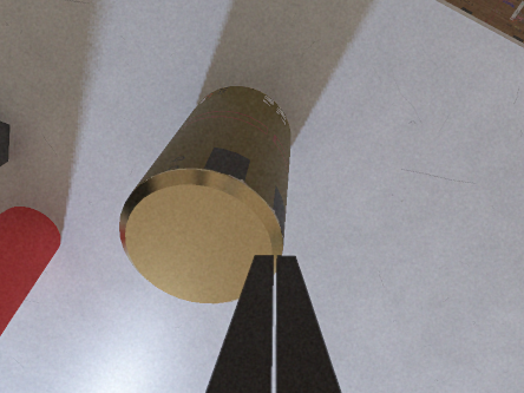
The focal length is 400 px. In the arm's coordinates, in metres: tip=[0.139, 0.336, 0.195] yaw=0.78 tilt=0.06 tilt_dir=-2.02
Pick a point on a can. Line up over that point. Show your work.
Can: at (213, 198)
Spot straight below the gripper: (289, 118)
Error right in the image ≈ -0.023 m
Error up in the image ≈ 0.012 m (measured parallel to the ground, though from here the point appears below the landing spot)
Image right, in the arm's axes = (cos(yaw), sin(yaw)) = (cos(0.78), sin(0.78)) = (0.711, 0.703)
Image up, in the arm's axes = (-sin(yaw), cos(yaw)) = (-0.703, 0.711)
Move = error right * image right + error up * image up = -0.023 * (0.711, 0.703) + 0.012 * (-0.703, 0.711) = (-0.025, -0.008) m
Target = tip + move = (0.139, 0.336) + (-0.025, -0.008) = (0.114, 0.328) m
Length of the move = sqrt((-0.025)^2 + (-0.008)^2) = 0.026 m
Lined up already (within 0.02 m)? 0.026 >= 0.02, so no
